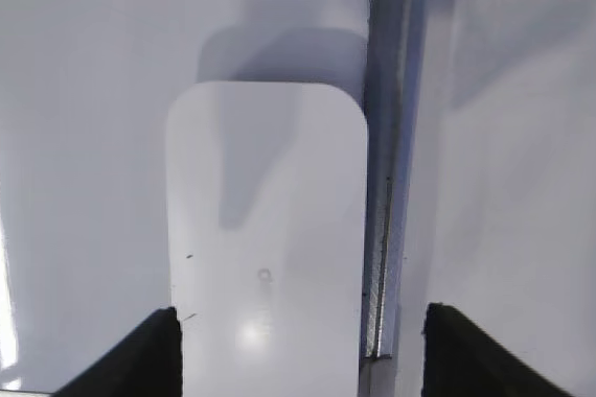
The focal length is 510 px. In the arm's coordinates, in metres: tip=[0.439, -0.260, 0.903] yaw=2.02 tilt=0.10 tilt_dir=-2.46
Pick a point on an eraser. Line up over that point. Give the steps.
Eraser: at (269, 267)
Going straight down, the gripper lands at: (300, 267)
Gap right in the image ≈ -0.010 m
Gap up in the image ≈ -0.001 m
Image right, in the arm's axes = (cos(yaw), sin(yaw)) = (cos(2.02), sin(2.02)) = (-0.434, 0.901)
Image up, in the arm's axes = (-sin(yaw), cos(yaw)) = (-0.901, -0.434)
Move = gap right · image right + gap up · image up = -0.010 · (-0.434, 0.901) + (-0.001) · (-0.901, -0.434) = (0.005, -0.009) m
New position = tip + move = (0.439, -0.260) + (0.005, -0.009) = (0.444, -0.269) m
Distance to move = √(0.005² + (-0.009)²) = 0.010 m
Lined up already (within 0.02 m)? 0.010 < 0.02, so yes
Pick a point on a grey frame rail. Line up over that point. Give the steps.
Grey frame rail: at (385, 209)
Going straight down, the gripper lands at: (300, 267)
Gap right in the image ≈ 0.031 m
Gap up in the image ≈ 0.011 m
Image right, in the arm's axes = (cos(yaw), sin(yaw)) = (cos(2.02), sin(2.02)) = (-0.434, 0.901)
Image up, in the arm's axes = (-sin(yaw), cos(yaw)) = (-0.901, -0.434)
Move = gap right · image right + gap up · image up = 0.031 · (-0.434, 0.901) + 0.011 · (-0.901, -0.434) = (-0.023, 0.023) m
New position = tip + move = (0.439, -0.260) + (-0.023, 0.023) = (0.416, -0.237) m
Distance to move = √((-0.023)² + 0.023²) = 0.033 m
Lined up already (within 0.02 m)? 0.033 ≥ 0.02, so no
